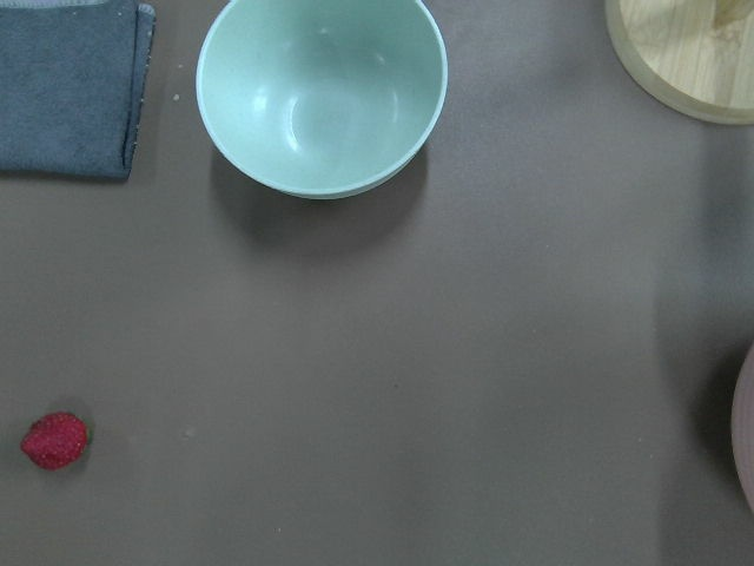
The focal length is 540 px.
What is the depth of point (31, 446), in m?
0.29
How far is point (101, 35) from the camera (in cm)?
34.9
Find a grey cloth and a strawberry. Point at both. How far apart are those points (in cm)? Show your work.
Grey cloth: at (74, 56), depth ~ 35.0 cm
Strawberry: at (55, 439), depth ~ 29.5 cm
Offset in the image plane ~ 23.2 cm
Depth offset = 35.0 - 29.5 = 5.5 cm
Distance = sqrt(offset in the image plane**2 + depth offset**2) = sqrt(23.2**2 + 5.5**2) = 23.8 cm
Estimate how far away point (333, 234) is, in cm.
33.4
